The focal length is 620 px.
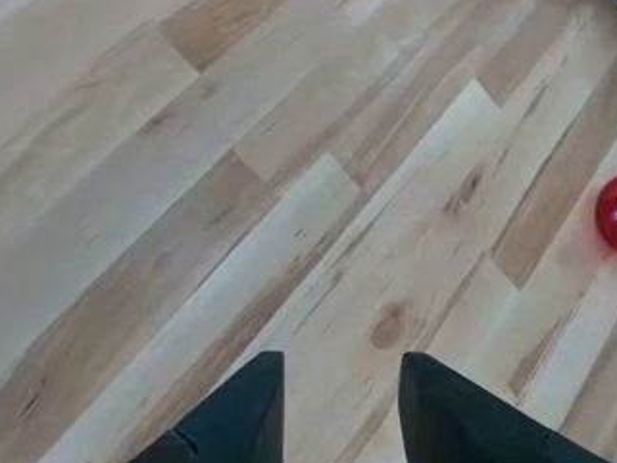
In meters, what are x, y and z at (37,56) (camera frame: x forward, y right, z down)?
(0.342, -0.148, -0.095)

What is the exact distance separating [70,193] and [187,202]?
0.213 feet

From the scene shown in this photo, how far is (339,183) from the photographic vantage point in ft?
1.353

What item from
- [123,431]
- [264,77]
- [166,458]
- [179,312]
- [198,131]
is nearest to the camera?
[166,458]

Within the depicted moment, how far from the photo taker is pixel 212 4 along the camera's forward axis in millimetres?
398

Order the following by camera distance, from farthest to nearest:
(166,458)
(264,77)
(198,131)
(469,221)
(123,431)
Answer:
(469,221)
(264,77)
(198,131)
(123,431)
(166,458)

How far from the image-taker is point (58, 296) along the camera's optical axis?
1.051ft

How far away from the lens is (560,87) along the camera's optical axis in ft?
1.740

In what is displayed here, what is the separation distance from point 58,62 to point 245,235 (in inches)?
5.58

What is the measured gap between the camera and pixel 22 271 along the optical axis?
315 mm

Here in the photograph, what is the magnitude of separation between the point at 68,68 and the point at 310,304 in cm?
19.5

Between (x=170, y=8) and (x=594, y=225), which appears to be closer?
(x=170, y=8)

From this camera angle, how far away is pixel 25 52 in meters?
0.340

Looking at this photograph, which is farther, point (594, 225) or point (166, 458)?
point (594, 225)

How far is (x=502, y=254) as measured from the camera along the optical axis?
1.520 feet

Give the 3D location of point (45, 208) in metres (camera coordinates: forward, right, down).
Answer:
(0.327, -0.140, -0.012)

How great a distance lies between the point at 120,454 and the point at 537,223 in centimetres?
34.5

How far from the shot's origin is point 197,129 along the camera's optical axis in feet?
1.231

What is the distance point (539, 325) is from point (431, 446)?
0.408 m

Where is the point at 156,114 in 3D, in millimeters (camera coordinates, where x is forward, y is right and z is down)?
(366, -89, -68)

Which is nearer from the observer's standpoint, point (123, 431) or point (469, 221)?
point (123, 431)

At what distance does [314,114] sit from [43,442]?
25.4 cm

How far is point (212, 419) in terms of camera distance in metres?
0.076
